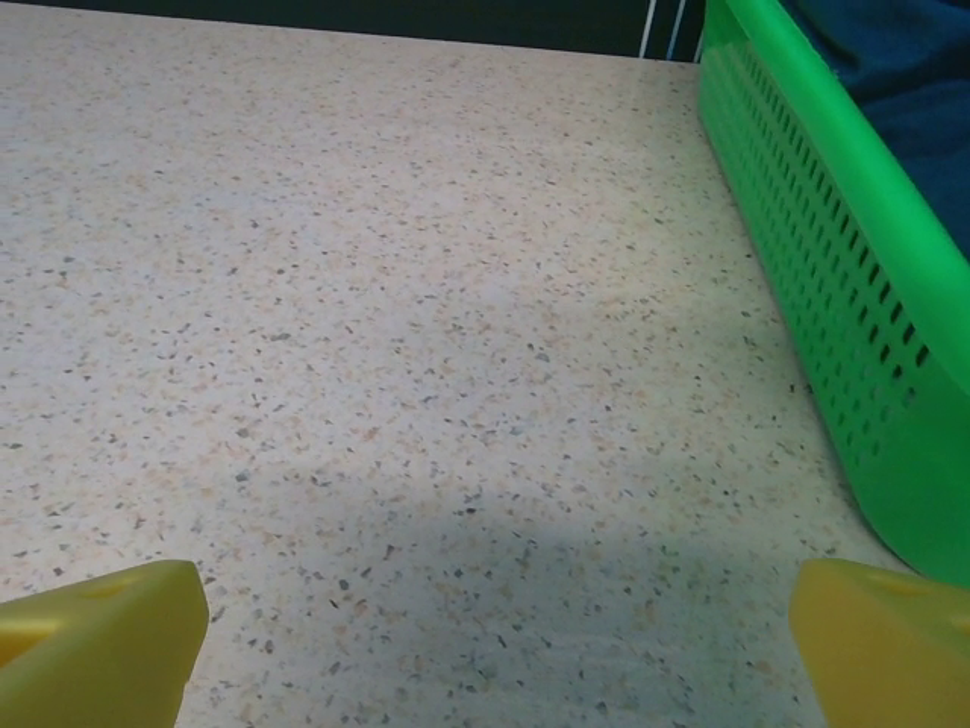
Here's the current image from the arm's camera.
[request] can u tell if the basket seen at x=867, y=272 is left or right of gripper
Return JSON.
[reply] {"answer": "right"}
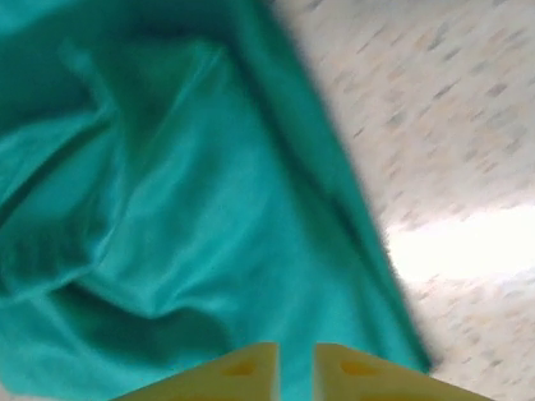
[request] can u tell if the teal cloth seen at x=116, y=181 is left or right of gripper
Return JSON.
[reply] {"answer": "left"}
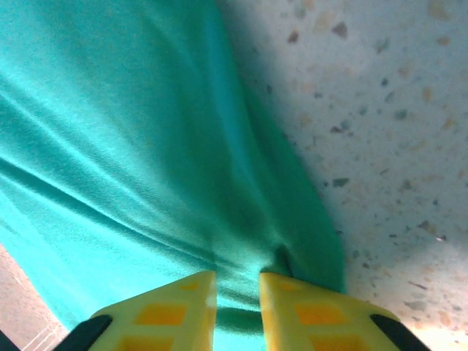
[request] can u tell if the teal cloth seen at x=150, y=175 is left or right of gripper
Return JSON.
[reply] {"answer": "left"}
